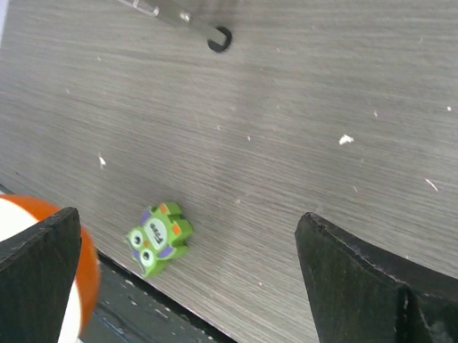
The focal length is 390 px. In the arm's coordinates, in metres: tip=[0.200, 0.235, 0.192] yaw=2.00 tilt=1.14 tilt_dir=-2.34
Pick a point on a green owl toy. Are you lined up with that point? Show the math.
Green owl toy: at (156, 240)
Going straight down, the gripper lands at: (338, 222)
Gap right in the image ≈ -0.167 m
Gap up in the image ≈ -0.015 m
Image right, in the arm's axes = (cos(yaw), sin(yaw)) = (cos(2.00), sin(2.00)) = (-0.416, 0.909)
Image up, in the arm's axes = (-sin(yaw), cos(yaw)) = (-0.909, -0.416)
Move = gap right × image right + gap up × image up = -0.167 × (-0.416, 0.909) + (-0.015) × (-0.909, -0.416) = (0.083, -0.146) m
Goal = tip + move = (0.200, 0.235) + (0.083, -0.146) = (0.283, 0.089) m
Distance to move = √(0.083² + (-0.146)²) = 0.168 m
Lined up (within 0.02 m)? 0.168 ≥ 0.02, so no
